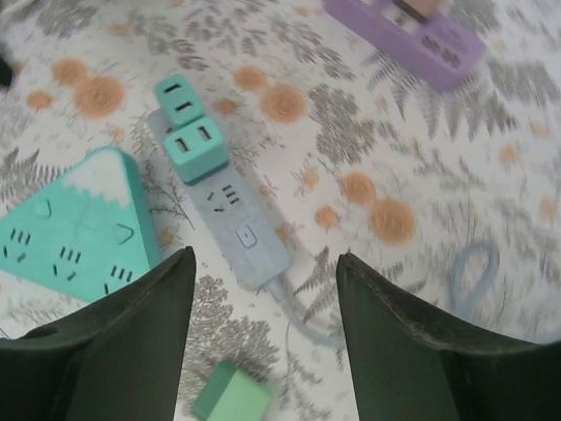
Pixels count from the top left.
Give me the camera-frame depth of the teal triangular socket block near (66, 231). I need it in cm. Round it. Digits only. 30
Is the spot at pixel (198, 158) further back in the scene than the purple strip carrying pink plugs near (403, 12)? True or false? False
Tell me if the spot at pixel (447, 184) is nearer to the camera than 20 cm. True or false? False
